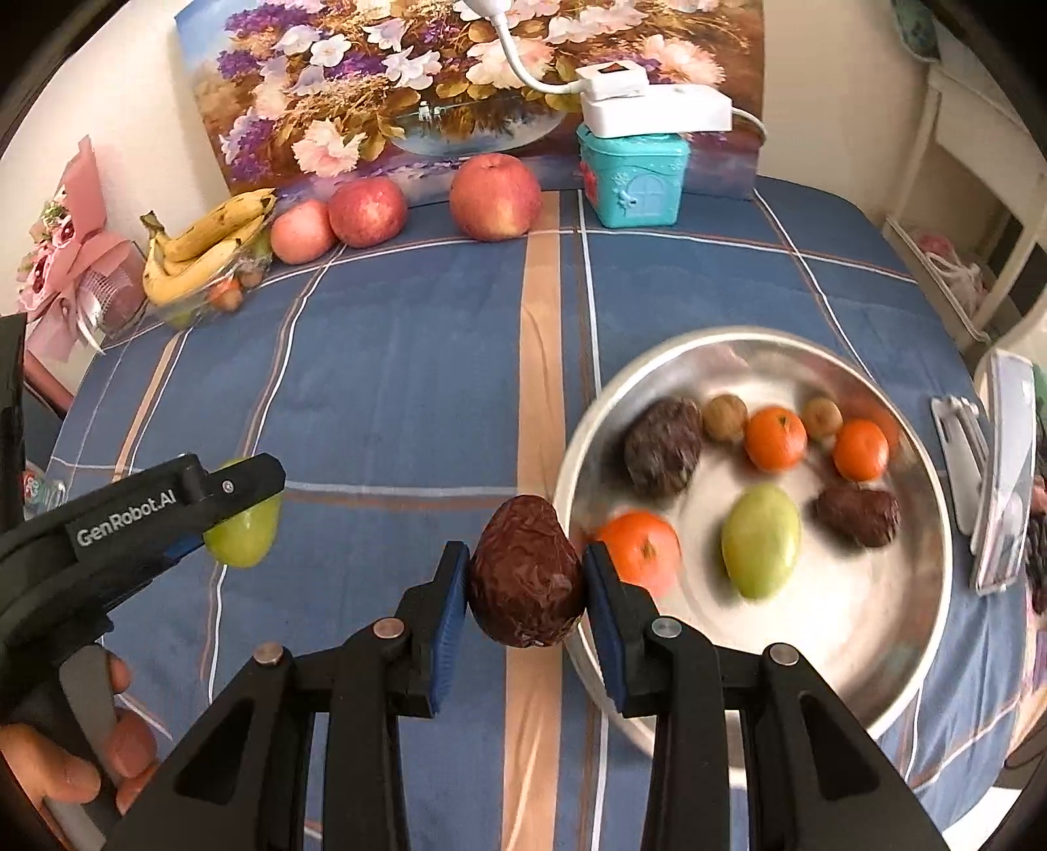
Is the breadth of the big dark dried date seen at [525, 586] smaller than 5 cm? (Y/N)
Y
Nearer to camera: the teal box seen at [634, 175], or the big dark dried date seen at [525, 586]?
the big dark dried date
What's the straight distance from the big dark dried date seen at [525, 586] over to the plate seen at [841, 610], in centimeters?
18.4 cm
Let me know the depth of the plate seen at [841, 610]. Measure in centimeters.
15.0 cm
